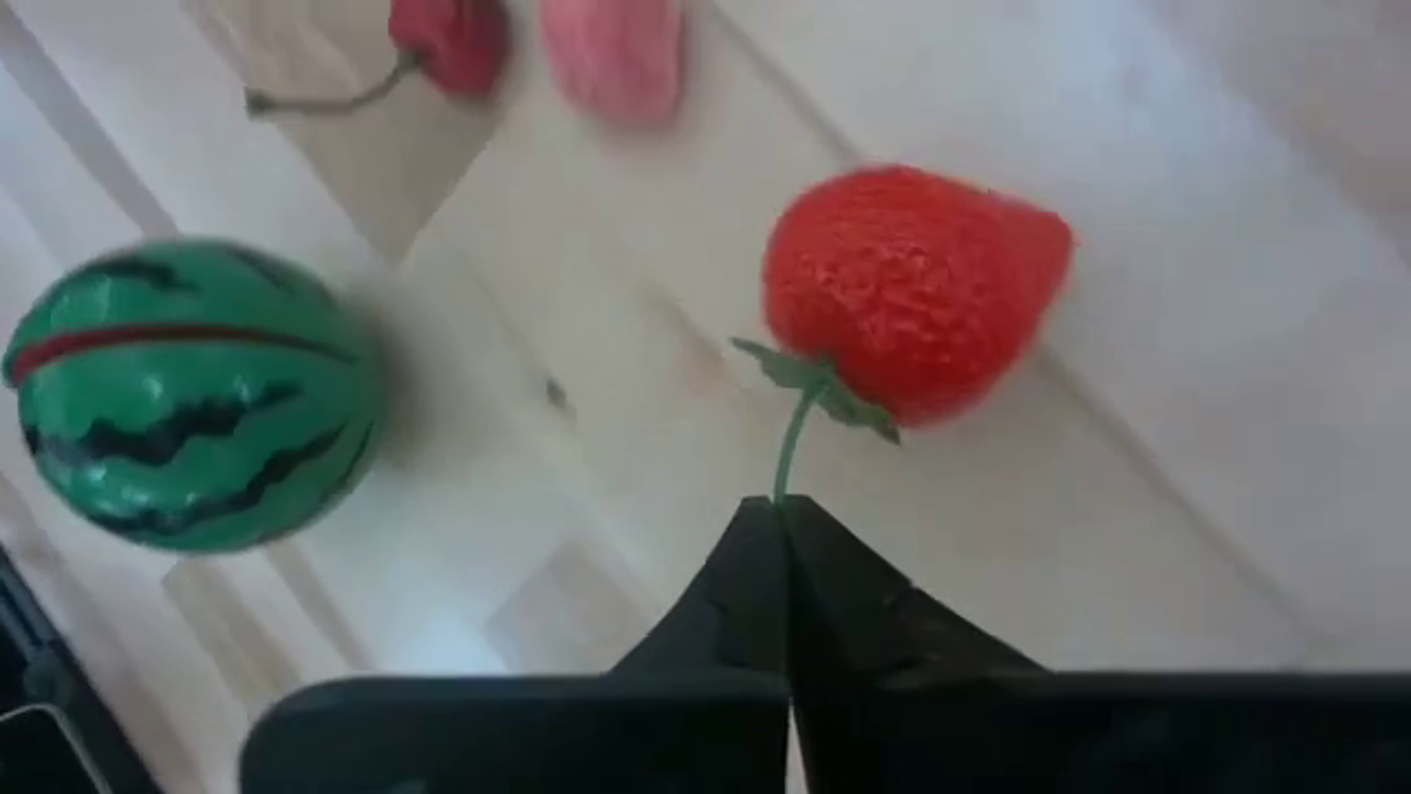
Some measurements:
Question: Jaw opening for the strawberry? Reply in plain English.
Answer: The strawberry: about 3.8 centimeters.

